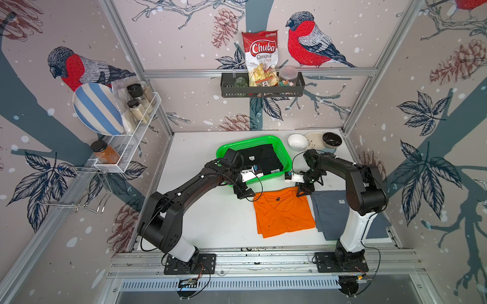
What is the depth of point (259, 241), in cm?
80.9
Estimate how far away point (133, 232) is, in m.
0.875
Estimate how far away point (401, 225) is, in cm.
84.1
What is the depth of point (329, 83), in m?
1.053
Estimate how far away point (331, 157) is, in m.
0.707
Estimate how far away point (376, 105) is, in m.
0.986
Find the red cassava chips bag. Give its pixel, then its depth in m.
(262, 71), 0.841 m
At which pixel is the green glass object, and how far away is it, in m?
(240, 81), 0.916 m
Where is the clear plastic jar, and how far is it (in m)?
(288, 74), 0.839 m
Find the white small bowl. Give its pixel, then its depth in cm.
(297, 141), 113.0 cm
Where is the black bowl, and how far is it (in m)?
(331, 140), 1.130 m
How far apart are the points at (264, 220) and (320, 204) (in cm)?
28.6
